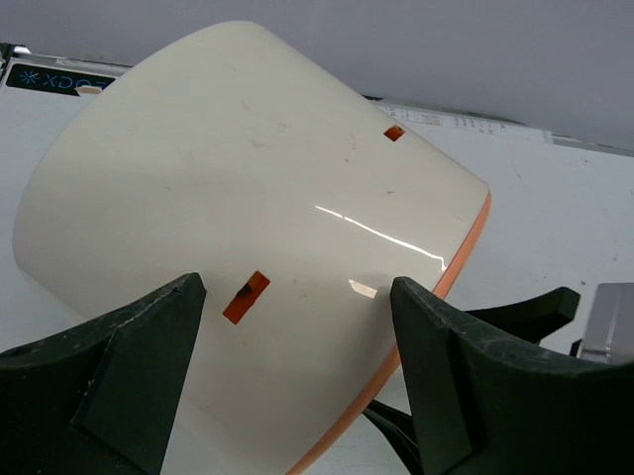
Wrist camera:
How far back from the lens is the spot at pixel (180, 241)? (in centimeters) Around 15.5 centimeters.
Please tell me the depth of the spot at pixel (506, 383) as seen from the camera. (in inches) Around 2.5 inches.
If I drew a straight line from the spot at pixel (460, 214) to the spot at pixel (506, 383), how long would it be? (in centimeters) Around 12.3 centimeters.
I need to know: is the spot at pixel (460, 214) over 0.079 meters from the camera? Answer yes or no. Yes.
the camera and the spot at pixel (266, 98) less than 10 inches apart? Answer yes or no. Yes.
